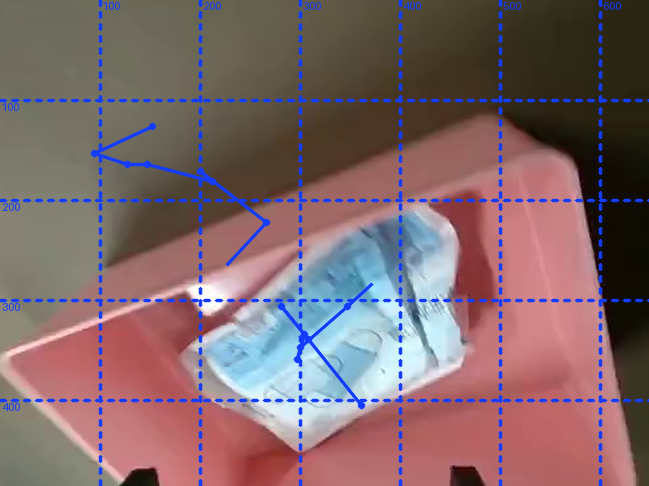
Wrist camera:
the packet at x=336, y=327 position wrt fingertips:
0.7 cm right, then 1.1 cm up, then 19.7 cm forward.
